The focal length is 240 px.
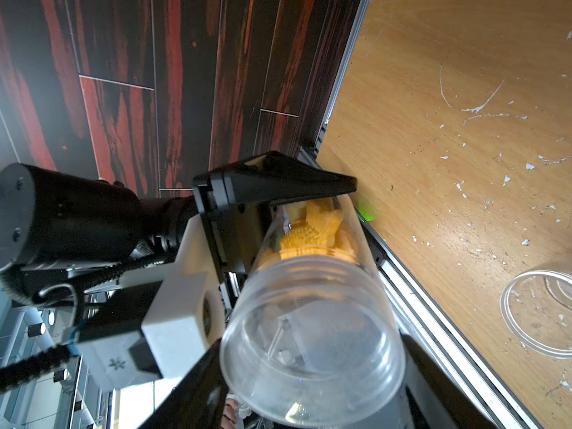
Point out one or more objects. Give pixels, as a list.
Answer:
- clear plastic jar (314, 334)

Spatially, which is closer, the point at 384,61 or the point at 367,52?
the point at 384,61

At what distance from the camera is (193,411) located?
0.254 ft

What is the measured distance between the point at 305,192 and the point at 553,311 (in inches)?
13.15

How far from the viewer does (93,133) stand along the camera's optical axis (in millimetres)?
526

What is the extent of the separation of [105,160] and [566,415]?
84.2 centimetres

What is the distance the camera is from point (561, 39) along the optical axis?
9.12 inches

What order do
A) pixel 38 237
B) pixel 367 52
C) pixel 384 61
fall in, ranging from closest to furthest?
pixel 38 237 < pixel 384 61 < pixel 367 52

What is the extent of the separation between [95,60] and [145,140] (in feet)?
0.49

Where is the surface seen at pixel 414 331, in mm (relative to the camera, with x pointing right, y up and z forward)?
(230, -194, 406)

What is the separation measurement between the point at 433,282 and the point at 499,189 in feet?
0.54

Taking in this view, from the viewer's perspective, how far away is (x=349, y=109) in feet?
1.75

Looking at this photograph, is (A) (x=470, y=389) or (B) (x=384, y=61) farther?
(B) (x=384, y=61)

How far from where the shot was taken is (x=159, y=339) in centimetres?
9.1

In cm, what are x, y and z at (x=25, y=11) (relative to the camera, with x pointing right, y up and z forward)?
(-39.2, 28.7, 40.3)

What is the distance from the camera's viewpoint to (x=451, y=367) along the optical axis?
13.88 inches

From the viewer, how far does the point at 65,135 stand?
513mm

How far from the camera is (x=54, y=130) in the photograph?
0.50 meters
